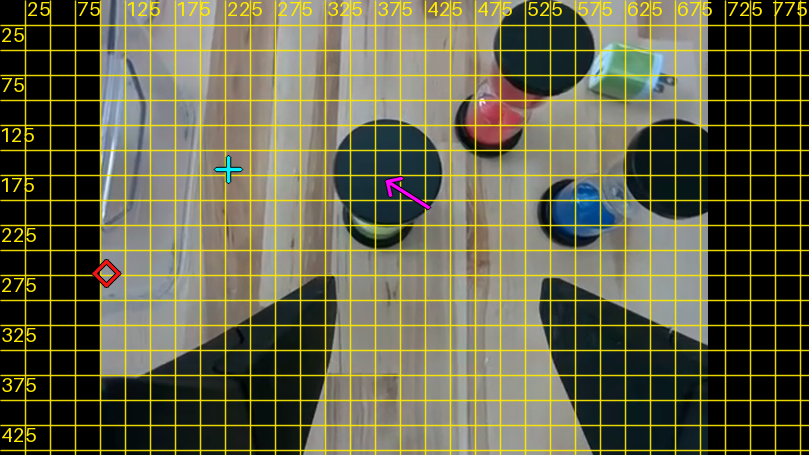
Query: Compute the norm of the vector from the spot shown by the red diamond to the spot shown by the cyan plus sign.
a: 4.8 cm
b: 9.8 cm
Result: b
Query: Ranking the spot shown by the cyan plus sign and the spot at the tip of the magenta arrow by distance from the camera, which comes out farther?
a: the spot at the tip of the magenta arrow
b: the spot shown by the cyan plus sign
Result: b
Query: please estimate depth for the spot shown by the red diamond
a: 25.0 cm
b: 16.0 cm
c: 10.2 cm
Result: a
